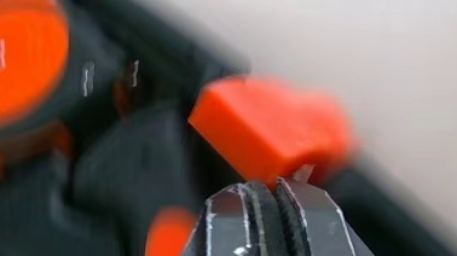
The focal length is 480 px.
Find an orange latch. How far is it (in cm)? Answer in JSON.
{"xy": [273, 126], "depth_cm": 10.0}
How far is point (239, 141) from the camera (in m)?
0.102
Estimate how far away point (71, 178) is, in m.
0.134
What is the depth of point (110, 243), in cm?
11.9
